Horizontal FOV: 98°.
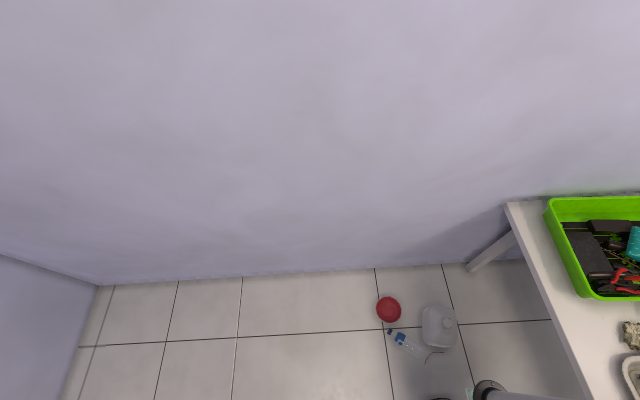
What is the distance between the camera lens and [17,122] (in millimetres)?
603

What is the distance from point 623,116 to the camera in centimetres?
67.3

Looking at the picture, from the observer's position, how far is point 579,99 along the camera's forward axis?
2.037 ft

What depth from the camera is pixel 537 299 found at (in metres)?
1.530

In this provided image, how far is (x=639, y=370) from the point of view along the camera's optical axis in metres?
0.737

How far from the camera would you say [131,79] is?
1.731 feet

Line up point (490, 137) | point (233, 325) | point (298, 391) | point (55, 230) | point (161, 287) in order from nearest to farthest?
point (490, 137)
point (55, 230)
point (298, 391)
point (233, 325)
point (161, 287)

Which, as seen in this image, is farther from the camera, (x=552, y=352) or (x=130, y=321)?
(x=130, y=321)

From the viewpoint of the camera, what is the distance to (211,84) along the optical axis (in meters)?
0.545

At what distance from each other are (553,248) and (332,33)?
978 millimetres

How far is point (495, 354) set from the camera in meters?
1.413

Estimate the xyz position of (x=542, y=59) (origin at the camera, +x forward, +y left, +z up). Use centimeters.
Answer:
(53.2, -42.6, 26.9)

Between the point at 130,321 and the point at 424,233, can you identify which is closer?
the point at 424,233

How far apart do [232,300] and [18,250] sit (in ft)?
3.187

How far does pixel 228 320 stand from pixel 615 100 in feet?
5.805

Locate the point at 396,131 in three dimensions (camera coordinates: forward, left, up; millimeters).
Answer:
(681, -188, 168)

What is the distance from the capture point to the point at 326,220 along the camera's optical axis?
1087 millimetres

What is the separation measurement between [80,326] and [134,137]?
156.4cm

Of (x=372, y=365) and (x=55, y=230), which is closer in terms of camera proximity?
(x=55, y=230)

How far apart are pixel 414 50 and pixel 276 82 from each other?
26.4 cm

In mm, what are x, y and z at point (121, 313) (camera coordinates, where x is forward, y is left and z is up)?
(1632, 1166, -667)

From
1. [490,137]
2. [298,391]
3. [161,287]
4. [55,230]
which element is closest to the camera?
[490,137]

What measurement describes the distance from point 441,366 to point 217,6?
1684mm
